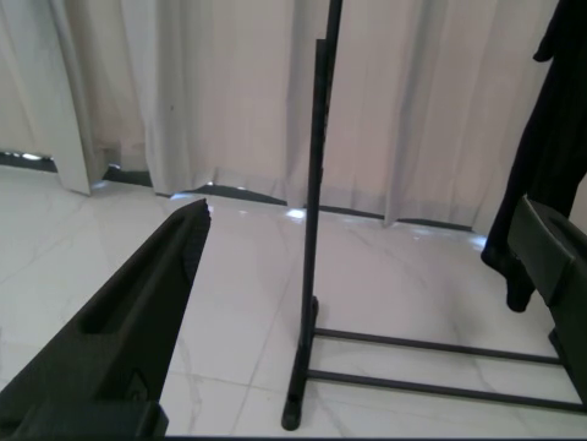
Is the point at (x=468, y=230) nearer to the point the photo was taken from than the point at (x=290, y=363)?
nope
How much distance separates the camera from the point at (x=494, y=197)?
1.50 metres
the depth at the point at (x=204, y=71)?
1.54 metres
Depth-wise, the point at (x=195, y=30) or the point at (x=476, y=28): which comes first?
the point at (x=476, y=28)
In this picture, how far from the camera is the point at (x=530, y=87)?
1.29 metres
Please compute the straight-line distance between the point at (x=530, y=87) and the point at (x=290, y=363).
1.19 metres
Between the point at (x=494, y=197) and the point at (x=476, y=28), what's the distance?
0.62 metres
